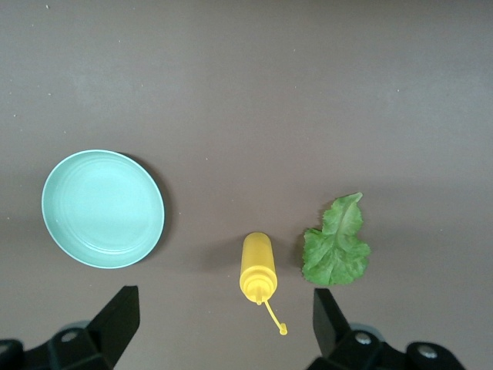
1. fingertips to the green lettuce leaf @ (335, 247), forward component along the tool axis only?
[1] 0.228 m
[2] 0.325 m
2
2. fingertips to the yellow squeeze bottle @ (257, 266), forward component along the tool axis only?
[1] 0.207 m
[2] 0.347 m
1
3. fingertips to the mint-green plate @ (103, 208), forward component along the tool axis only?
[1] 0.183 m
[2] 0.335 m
2
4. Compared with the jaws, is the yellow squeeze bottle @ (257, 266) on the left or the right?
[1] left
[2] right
2
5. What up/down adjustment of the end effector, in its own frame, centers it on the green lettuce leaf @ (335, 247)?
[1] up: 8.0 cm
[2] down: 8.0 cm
2
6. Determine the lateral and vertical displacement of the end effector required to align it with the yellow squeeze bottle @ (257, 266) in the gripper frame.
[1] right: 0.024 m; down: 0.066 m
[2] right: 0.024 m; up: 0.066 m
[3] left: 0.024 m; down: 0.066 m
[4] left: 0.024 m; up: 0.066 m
1
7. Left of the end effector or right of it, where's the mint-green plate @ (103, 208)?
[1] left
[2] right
1
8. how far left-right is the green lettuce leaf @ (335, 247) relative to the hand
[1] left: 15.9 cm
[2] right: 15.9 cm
2
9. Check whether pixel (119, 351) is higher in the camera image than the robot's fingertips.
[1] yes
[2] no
2
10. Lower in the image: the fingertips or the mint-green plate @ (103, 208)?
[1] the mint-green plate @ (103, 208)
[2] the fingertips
2
